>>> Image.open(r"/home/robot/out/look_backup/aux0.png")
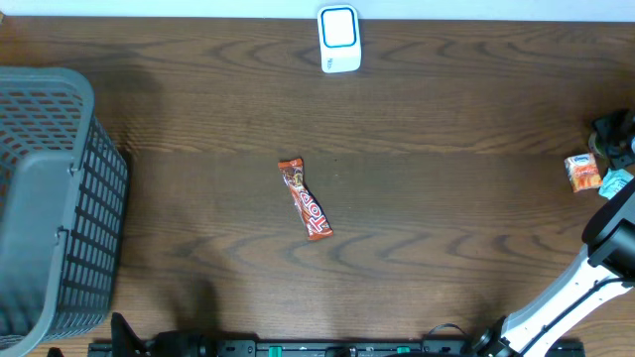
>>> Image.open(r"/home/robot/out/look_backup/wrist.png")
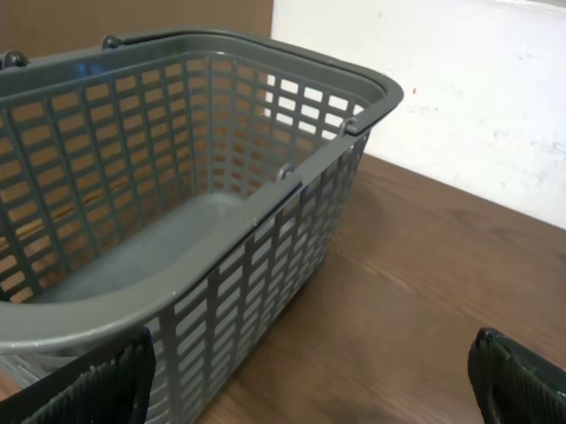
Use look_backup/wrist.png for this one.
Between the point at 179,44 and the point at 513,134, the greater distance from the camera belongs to the point at 513,134.
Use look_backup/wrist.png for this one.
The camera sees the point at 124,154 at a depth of 18.4in.
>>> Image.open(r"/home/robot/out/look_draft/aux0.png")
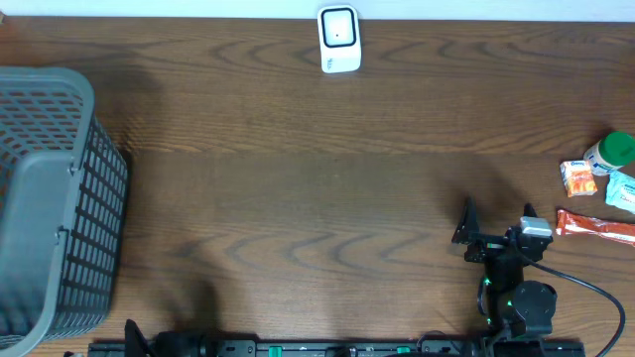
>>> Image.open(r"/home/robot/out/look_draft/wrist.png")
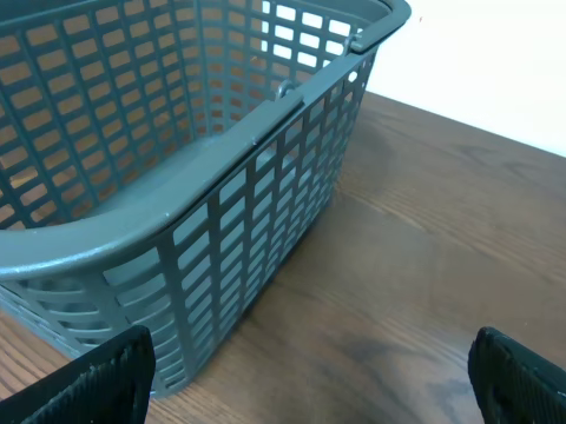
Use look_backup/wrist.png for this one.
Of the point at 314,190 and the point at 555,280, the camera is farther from the point at 555,280.
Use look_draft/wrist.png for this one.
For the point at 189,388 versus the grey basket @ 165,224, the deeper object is the point at 189,388.
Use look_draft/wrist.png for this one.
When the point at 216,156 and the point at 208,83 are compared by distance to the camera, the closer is the point at 216,156.
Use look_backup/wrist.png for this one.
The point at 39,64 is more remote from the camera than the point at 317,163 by 3.5in.
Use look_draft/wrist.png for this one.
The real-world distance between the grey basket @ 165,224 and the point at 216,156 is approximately 1.7in.
